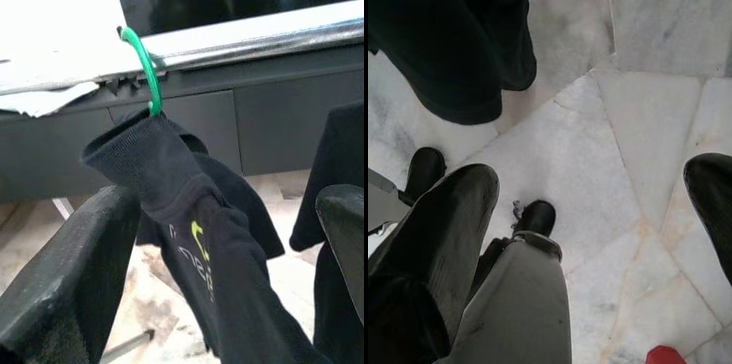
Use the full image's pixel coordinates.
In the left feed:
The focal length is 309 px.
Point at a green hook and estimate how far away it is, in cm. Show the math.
Pixel: (146, 72)
Endpoints: (127, 26), (161, 111)
Size in the image = sqrt((161 - 127)^2 + (111 - 26)^2) = 92 px
Actual size ≈ 5.4 cm
Depth = focal length * actual size / size in the image = 309 * 5.4 / 92 = 18.1 cm
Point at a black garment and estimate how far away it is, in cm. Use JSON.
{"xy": [195, 221], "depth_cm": 19.5}
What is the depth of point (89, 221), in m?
0.072
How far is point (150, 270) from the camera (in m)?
1.058
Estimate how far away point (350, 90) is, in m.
0.835
